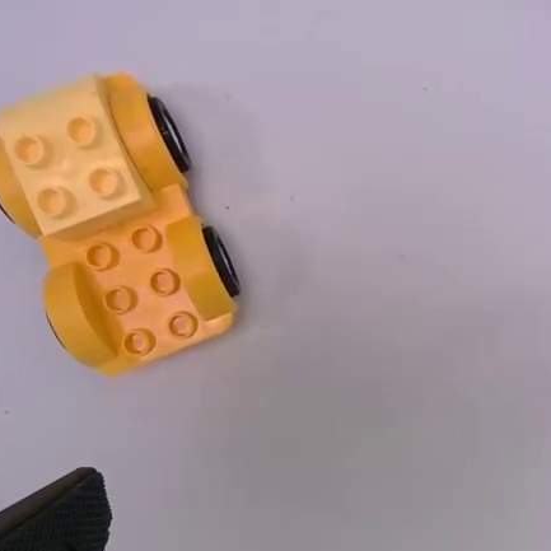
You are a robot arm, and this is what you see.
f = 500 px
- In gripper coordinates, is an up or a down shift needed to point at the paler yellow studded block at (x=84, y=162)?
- up
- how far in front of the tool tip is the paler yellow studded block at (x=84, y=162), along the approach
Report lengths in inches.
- 3.1 in
